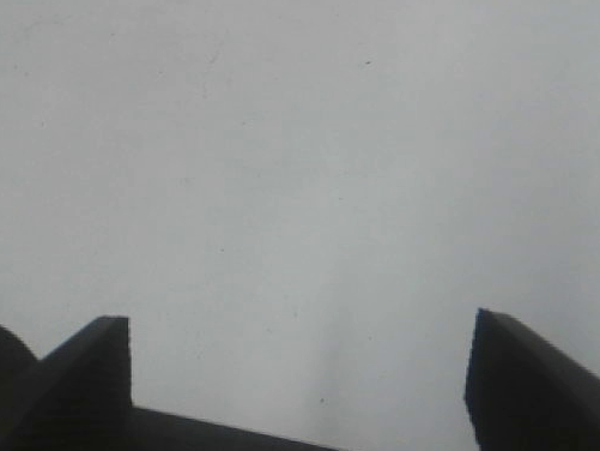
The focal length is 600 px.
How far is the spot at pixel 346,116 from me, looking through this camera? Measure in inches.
13.6 inches.
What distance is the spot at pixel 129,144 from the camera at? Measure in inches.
13.1 inches.
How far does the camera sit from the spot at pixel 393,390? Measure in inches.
12.4 inches.
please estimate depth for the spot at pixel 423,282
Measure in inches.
12.9 inches.
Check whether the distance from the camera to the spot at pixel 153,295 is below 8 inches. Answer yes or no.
No.
